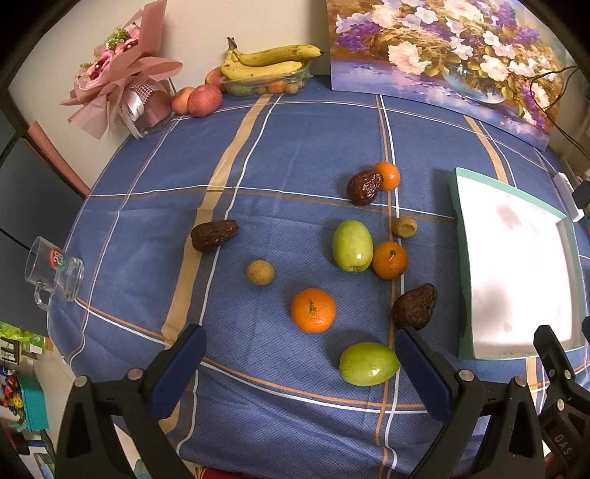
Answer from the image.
1. I'm wondering how far the wrinkled brown fruit seen at (412, 308) is from the large orange seen at (312, 306).
A. 0.157m B. 0.086m
B.
2. What's the actual width across the large orange seen at (312, 306)?
A. 0.018m B. 0.038m
B.
3. I want to know how far the green fruit seen at (367, 363) is from the camera.
A. 0.078m B. 0.307m C. 0.039m D. 0.155m
D.
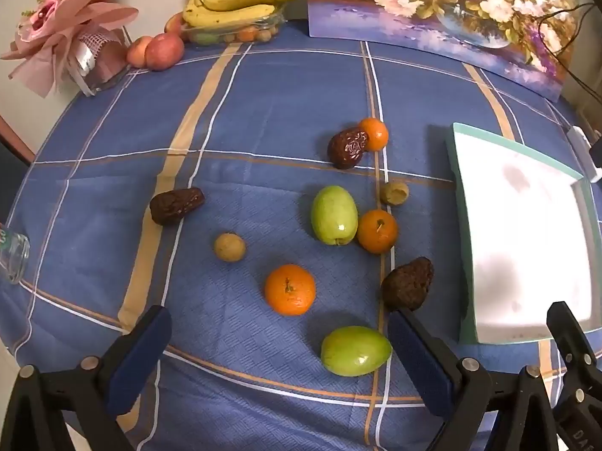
4. I'm wondering how far the wrinkled brown fruit seen at (406, 285) is from the green fruit seen at (352, 350).
A. 0.233m B. 0.062m C. 0.032m D. 0.120m
B.
5. I want to know how far the green fruit seen at (352, 350) is from the camera.
A. 0.082m B. 0.554m C. 0.155m D. 0.293m
C.
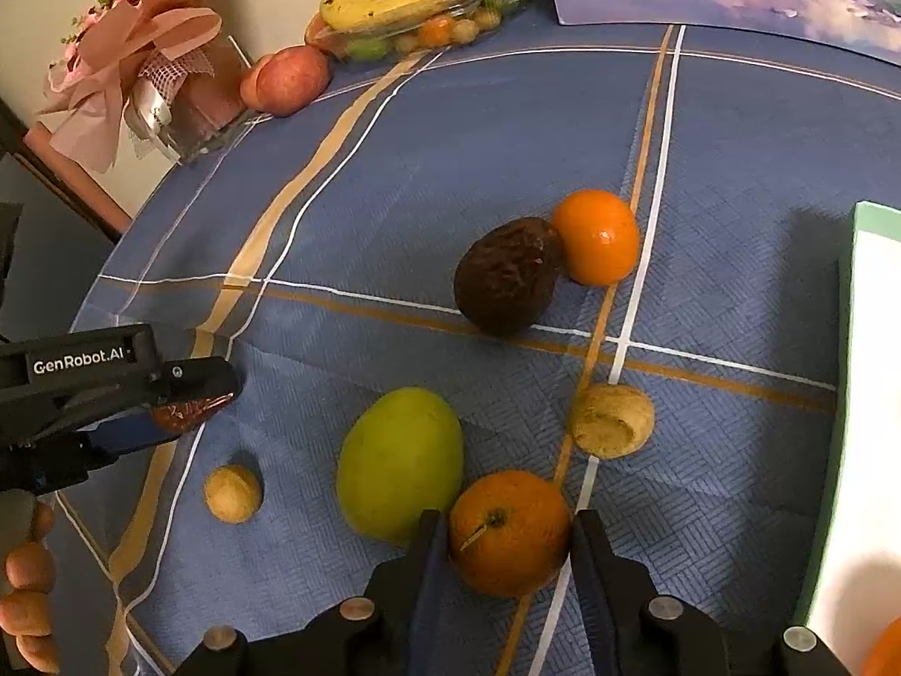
6. I'm wondering how far the gift bouquet seen at (173, 100) is from the dark brown fruit seen at (504, 278).
A. 0.457m B. 1.017m C. 0.682m
A.
7. I want to know how far the dark brown fruit seen at (504, 278) is from the camera.
A. 0.097m B. 0.143m
B.
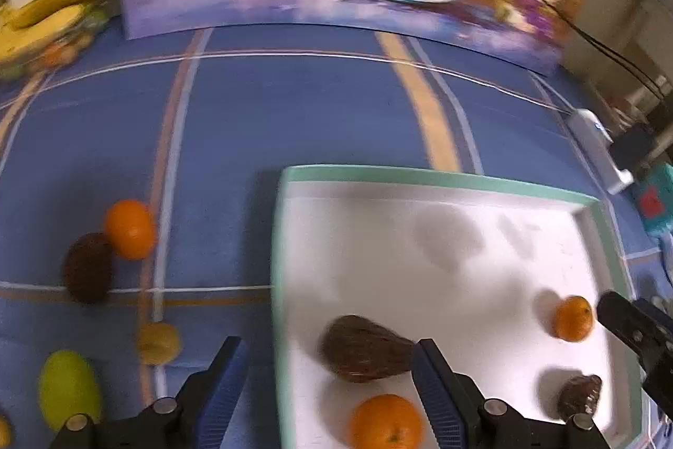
8. I'm wondering how far the dark brown wrinkled avocado seen at (360, 350) is from the glossy orange seen at (130, 232).
A. 0.075m B. 0.022m C. 0.136m D. 0.041m
C.
9. I want to know how far the dark brown wrinkled avocado seen at (360, 350) is from the camera.
A. 0.297m B. 0.146m C. 0.035m D. 0.072m
B.
